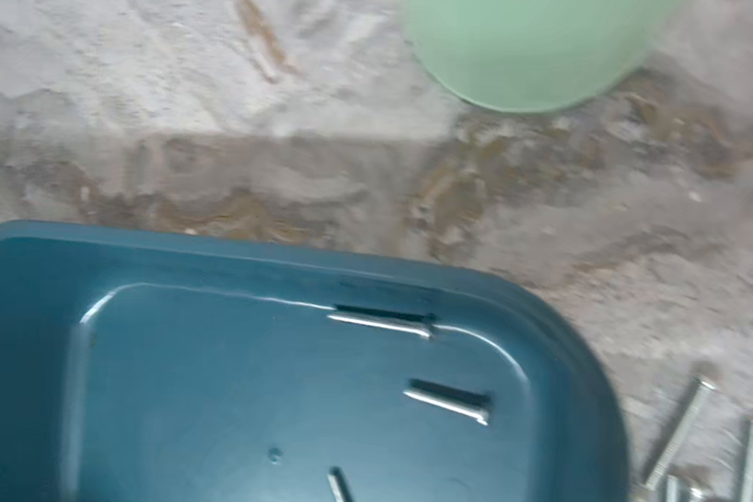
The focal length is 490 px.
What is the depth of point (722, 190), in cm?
17.3
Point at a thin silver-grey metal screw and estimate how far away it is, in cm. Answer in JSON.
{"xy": [703, 385], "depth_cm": 17.5}
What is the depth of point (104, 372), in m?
0.23
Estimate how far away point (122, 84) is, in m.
0.23
